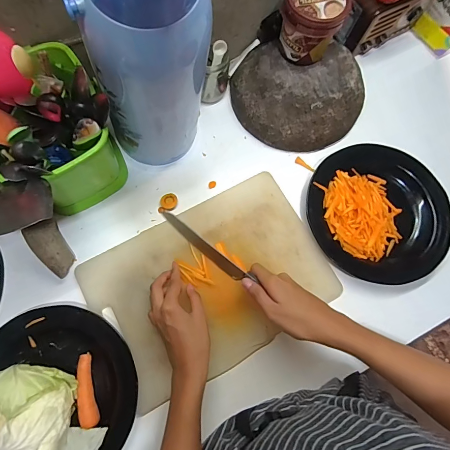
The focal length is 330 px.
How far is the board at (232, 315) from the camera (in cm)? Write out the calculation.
Opposite edges: (121, 334), (311, 236)
True span ~ 32.7 cm
Span in the image = sqrt((311 - 121)**2 + (334 - 236)**2) = 214 px
Distance from the camera = focal length * true span / span in the image = 330 * 32.7 / 214 = 50.4 cm
